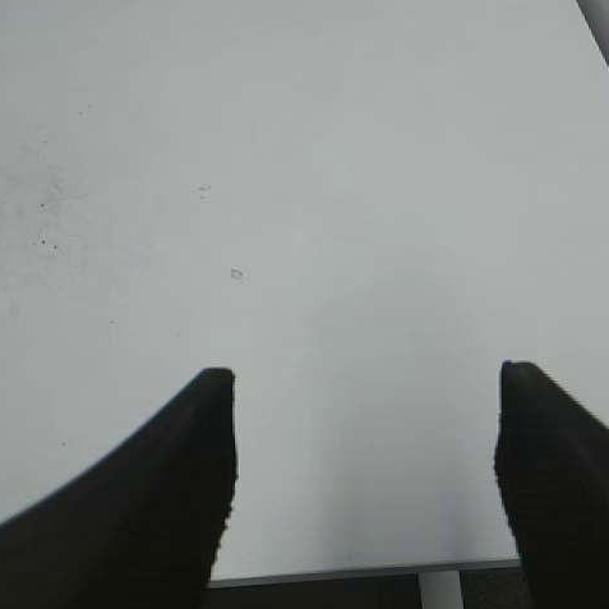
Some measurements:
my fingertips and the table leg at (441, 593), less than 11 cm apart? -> no
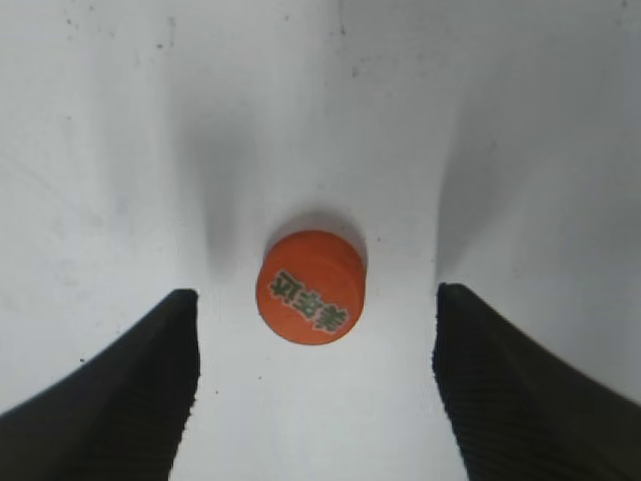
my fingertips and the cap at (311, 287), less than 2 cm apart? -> yes
